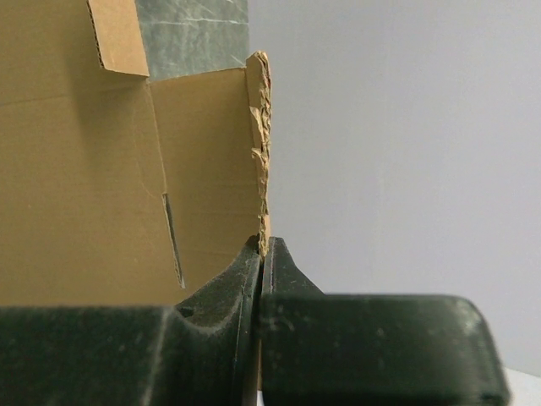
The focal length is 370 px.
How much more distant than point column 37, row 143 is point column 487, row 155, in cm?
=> 37 cm
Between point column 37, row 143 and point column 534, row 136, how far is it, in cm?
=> 64 cm
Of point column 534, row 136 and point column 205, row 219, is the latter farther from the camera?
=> no
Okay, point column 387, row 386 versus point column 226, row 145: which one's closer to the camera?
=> point column 387, row 386
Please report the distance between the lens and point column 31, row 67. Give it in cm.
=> 21 cm
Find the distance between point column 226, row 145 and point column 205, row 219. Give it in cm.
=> 4 cm
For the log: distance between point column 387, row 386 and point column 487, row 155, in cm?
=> 66 cm
